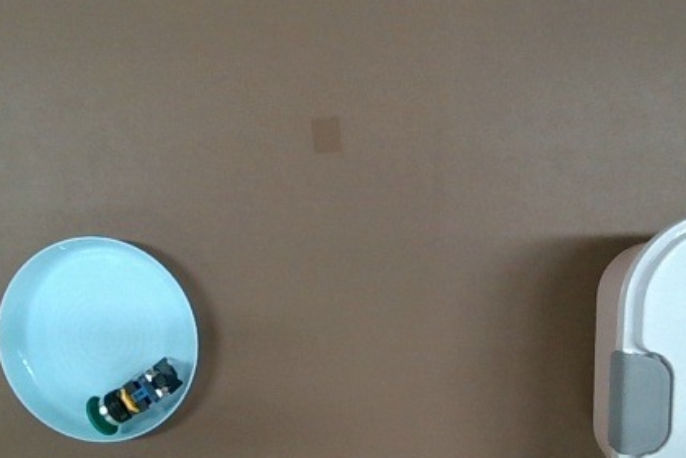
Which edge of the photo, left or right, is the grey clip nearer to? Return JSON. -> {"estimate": "right"}
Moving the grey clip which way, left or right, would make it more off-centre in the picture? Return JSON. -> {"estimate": "right"}
